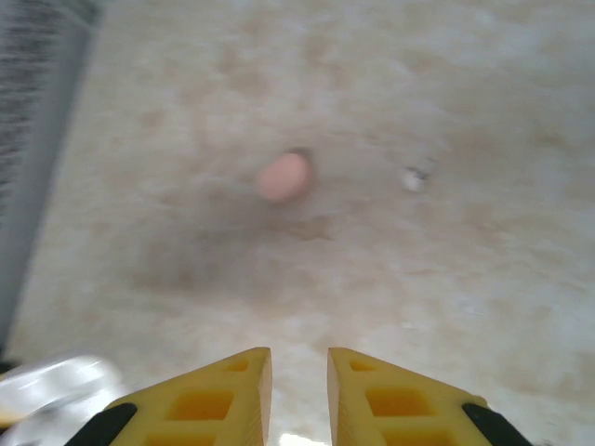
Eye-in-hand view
The depth of point (301, 138) is 409 mm.
Between point (145, 152) and point (297, 396), the one more in the foreground is point (297, 396).
The camera's distance to point (529, 124) comes out to 304 mm.
In this photo, of point (510, 197) and point (230, 20), the more distant one is point (230, 20).
The scene depth at point (30, 277) is 598 mm.
The actual distance between point (529, 124) and point (230, 20) is close to 412 mm.
